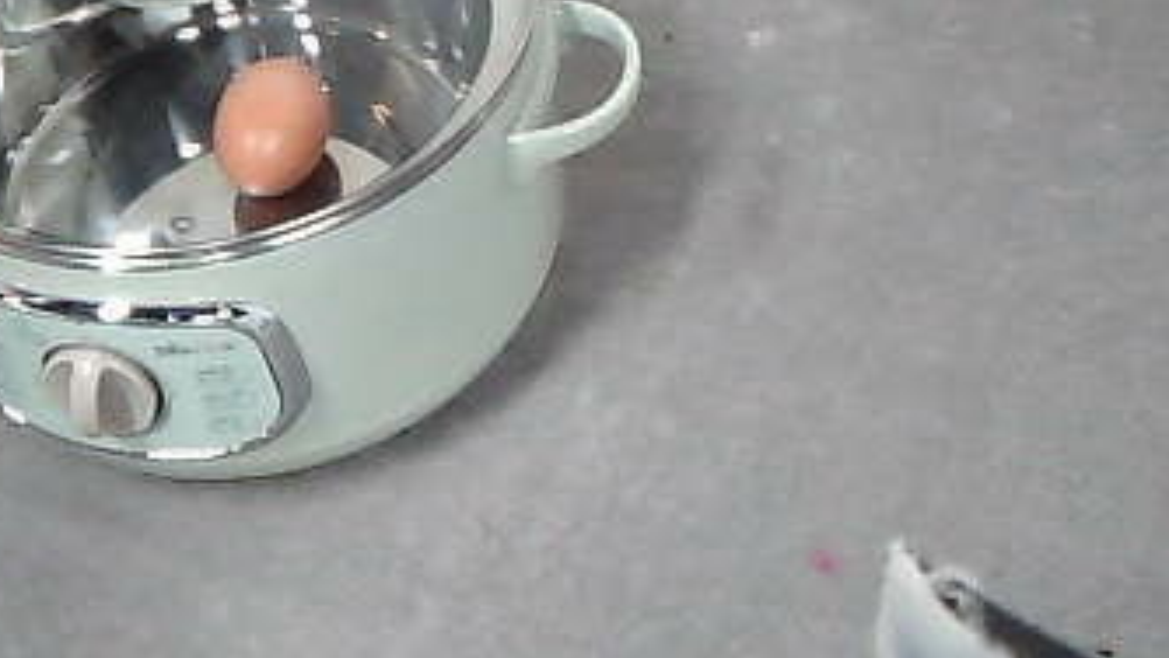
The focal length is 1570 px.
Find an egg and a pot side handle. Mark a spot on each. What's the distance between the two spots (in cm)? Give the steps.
Egg: at (274, 113), depth ≈ 58.3 cm
Pot side handle: at (579, 19), depth ≈ 54.4 cm
Offset across the image ≈ 11.2 cm
Depth offset = 58.3 - 54.4 = 3.9 cm
Total distance = √(offset across the image² + depth offset²) = √(11.2² + 3.9²) = 11.9 cm
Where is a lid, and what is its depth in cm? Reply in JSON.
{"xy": [40, 113], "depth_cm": 61.8}
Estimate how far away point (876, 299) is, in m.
0.60
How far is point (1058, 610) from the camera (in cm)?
51.3
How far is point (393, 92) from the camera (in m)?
0.63
